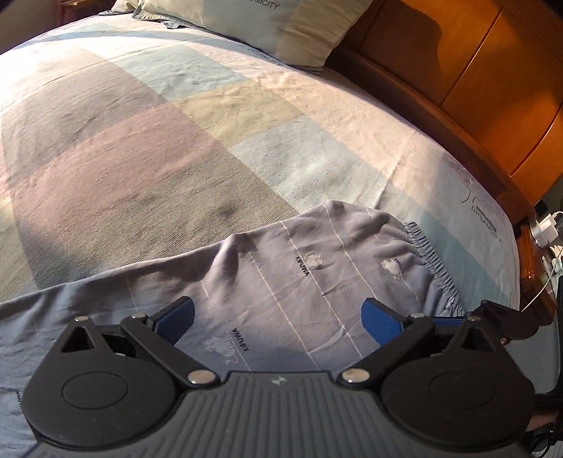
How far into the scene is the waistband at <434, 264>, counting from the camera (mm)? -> Roughly 271 millimetres
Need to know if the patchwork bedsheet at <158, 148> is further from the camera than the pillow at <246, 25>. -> No
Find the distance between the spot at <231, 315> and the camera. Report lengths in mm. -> Roughly 188 millimetres
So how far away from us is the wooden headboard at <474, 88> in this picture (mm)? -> Roughly 415 millimetres
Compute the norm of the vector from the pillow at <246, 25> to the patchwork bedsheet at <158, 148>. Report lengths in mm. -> Roughly 449 millimetres
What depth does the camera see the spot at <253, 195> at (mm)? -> Roughly 261 millimetres
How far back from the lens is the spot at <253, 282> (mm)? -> Roughly 208 millimetres
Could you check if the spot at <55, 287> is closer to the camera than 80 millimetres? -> No
